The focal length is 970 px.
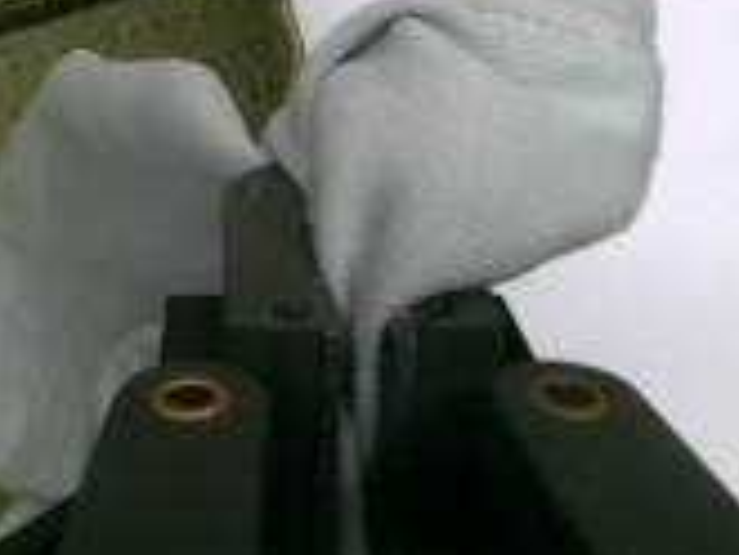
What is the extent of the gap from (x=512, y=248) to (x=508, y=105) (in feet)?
0.043

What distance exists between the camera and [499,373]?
81 mm

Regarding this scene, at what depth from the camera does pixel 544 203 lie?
0.093 m

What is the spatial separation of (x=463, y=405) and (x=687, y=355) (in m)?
0.454

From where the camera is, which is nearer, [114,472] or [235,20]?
[114,472]

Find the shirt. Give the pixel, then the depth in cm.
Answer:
(485, 132), 9.0 cm

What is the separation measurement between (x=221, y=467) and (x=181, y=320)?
0.089 ft

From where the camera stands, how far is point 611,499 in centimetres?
6.7

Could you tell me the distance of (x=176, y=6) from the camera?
0.486 meters

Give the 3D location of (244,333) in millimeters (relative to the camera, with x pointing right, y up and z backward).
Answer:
(-11, -5, -82)

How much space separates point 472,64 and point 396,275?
21 millimetres

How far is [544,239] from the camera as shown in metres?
0.094

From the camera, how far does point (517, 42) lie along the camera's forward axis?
0.091m

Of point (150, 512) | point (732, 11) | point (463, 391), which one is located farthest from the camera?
point (732, 11)

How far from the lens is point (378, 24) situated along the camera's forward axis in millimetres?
93

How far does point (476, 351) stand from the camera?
0.279 ft

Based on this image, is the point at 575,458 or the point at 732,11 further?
the point at 732,11

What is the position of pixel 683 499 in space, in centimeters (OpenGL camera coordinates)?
(2.0, -1.4, -6.7)
